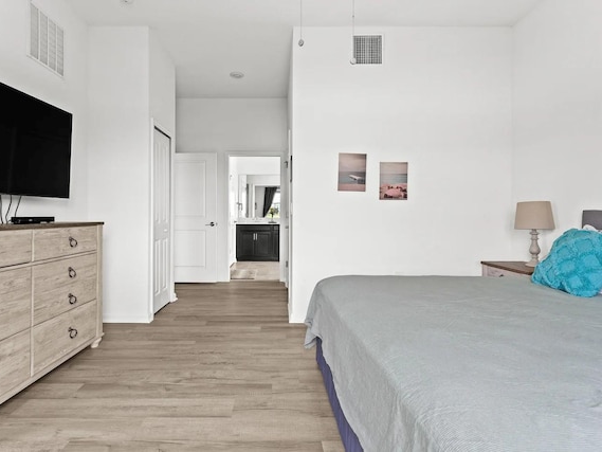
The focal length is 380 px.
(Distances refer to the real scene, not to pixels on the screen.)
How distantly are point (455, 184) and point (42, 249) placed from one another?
3373 mm

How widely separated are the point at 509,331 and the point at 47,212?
325 cm

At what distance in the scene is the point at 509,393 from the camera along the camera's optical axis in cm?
82

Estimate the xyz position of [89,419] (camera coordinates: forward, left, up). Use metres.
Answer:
(2.00, 1.09, -1.00)

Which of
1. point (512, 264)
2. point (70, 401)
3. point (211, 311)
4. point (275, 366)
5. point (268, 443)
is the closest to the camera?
point (268, 443)

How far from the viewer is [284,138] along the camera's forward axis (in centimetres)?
594

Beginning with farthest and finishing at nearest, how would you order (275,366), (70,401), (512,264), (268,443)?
1. (512,264)
2. (275,366)
3. (70,401)
4. (268,443)

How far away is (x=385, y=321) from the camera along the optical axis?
1.42 meters

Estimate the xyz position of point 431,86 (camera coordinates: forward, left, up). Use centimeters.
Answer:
(364, -126, 135)

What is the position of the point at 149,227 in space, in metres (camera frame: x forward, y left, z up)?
(3.77, 1.47, -0.01)

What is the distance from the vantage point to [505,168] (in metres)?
3.66

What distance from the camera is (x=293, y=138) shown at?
3.66m

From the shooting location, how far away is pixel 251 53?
4.28 metres

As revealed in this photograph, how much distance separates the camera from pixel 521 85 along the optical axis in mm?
3505

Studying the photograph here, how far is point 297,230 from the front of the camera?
12.1ft

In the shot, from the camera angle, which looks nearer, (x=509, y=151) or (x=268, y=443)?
(x=268, y=443)

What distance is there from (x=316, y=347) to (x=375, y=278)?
636 millimetres

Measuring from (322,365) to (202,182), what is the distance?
4.18m

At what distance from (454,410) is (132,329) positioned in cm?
338

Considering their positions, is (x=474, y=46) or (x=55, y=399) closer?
(x=55, y=399)

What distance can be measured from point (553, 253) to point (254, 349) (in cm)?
216

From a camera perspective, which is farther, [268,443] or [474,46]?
[474,46]

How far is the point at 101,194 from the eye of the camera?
12.2 feet
